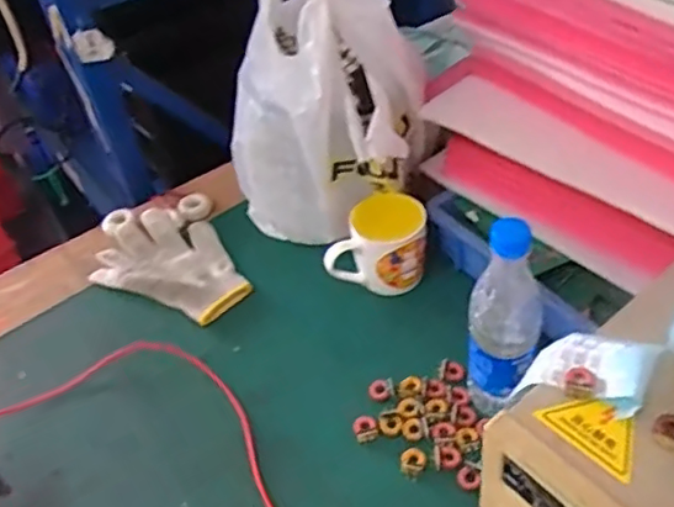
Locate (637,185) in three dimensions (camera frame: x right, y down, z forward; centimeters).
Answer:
(31.3, -7.0, 71.7)

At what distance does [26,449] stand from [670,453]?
1.980 ft

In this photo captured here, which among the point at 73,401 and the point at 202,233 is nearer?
the point at 73,401

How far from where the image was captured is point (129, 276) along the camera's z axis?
2.923 feet

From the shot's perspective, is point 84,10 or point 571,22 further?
point 84,10

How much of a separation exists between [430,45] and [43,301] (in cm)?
67.1

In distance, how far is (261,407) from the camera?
747mm

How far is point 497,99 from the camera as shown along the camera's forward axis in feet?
2.581

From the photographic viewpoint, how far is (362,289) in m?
0.848

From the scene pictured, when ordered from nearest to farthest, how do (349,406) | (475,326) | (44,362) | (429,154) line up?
(475,326) → (349,406) → (44,362) → (429,154)

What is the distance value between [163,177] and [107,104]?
21.9 centimetres

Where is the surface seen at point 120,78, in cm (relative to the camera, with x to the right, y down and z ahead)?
(-31.0, -25.3, 105.6)

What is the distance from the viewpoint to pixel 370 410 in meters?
0.728

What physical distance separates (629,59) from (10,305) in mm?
762

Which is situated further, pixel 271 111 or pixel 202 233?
pixel 202 233

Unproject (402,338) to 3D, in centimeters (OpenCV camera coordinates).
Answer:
(7.4, 9.4, 78.6)

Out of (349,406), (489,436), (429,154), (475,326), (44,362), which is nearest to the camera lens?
(489,436)

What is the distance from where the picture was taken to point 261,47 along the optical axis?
81.4 centimetres

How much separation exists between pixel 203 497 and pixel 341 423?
14.7 centimetres

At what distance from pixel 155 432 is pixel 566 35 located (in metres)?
0.586

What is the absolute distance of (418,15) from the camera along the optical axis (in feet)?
4.066

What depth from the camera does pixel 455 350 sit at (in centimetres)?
77.2

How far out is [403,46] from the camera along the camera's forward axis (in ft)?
2.495
